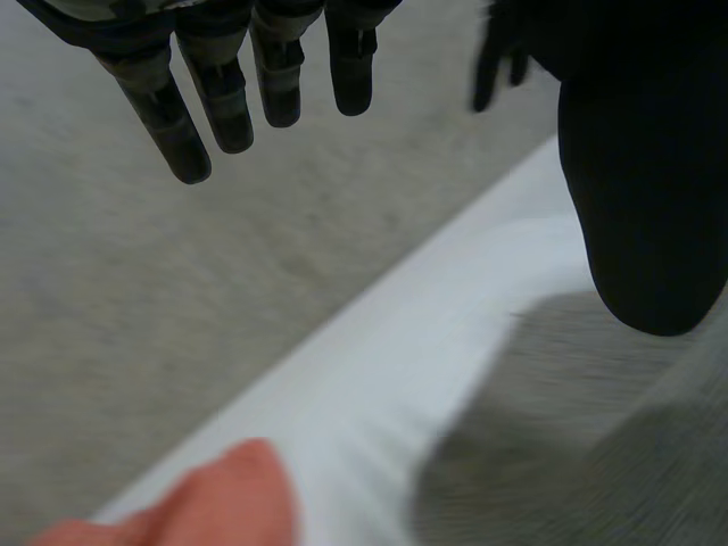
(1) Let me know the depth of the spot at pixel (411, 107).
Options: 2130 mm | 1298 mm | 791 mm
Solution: 791 mm
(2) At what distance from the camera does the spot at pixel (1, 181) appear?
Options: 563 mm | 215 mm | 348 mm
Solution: 563 mm
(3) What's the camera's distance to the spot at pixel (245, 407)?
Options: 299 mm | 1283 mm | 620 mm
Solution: 620 mm
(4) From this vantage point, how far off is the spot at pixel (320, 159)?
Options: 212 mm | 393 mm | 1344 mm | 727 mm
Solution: 727 mm
